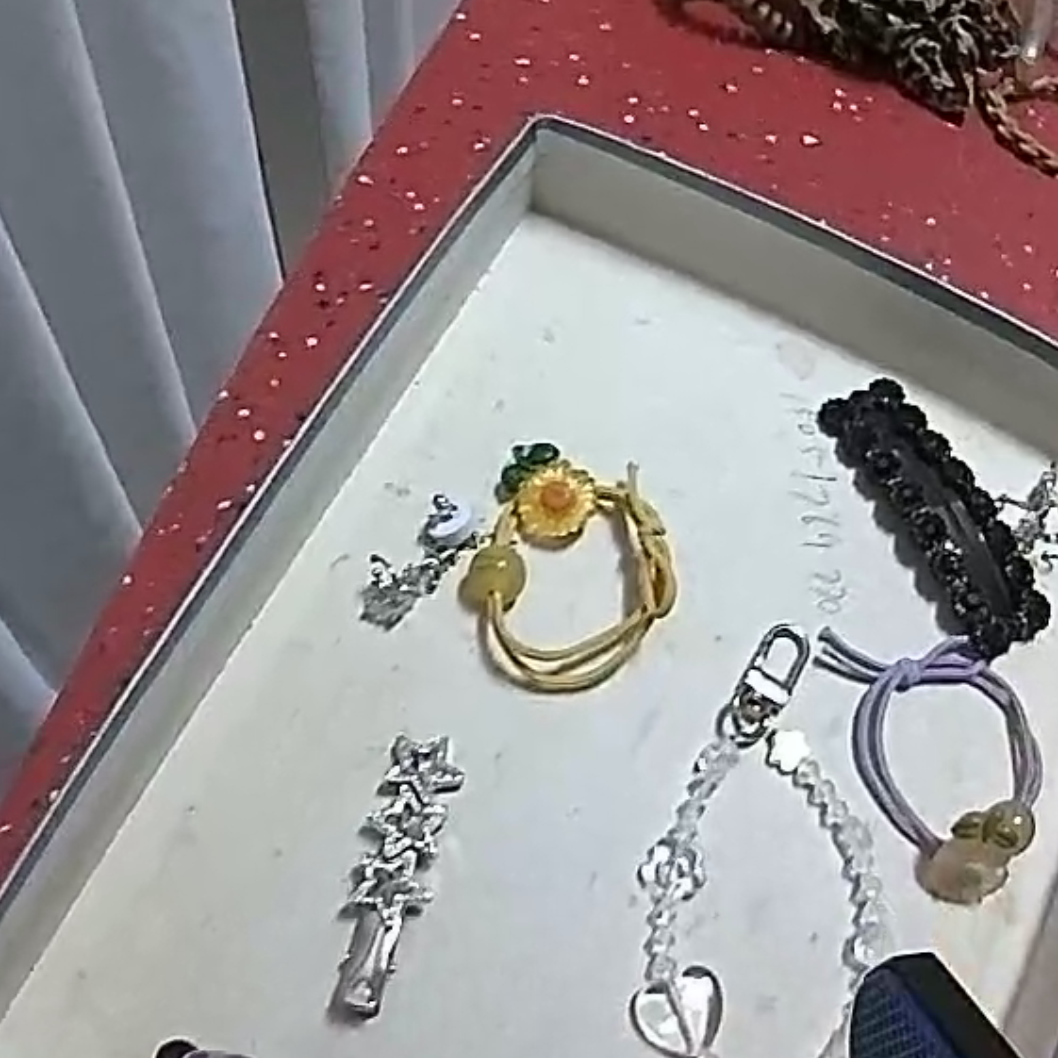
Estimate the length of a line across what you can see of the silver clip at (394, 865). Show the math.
Actual size ≈ 6.4 cm
Endpoints: (352, 1017), (430, 737)
Size in pixels = √((430 − 352)² + (1017 − 737)²) = 291 px
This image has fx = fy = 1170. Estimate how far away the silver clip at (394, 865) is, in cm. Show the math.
Depth = focal length × actual size / size in pixels = 1170 × 6.4 / 291 = 25.7 cm
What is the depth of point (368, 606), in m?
0.274
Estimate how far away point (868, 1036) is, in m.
0.102
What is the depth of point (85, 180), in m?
0.472
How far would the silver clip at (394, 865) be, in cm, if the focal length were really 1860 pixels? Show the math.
Depth = focal length × actual size / size in pixels = 1860 × 6.4 / 291 = 40.9 cm
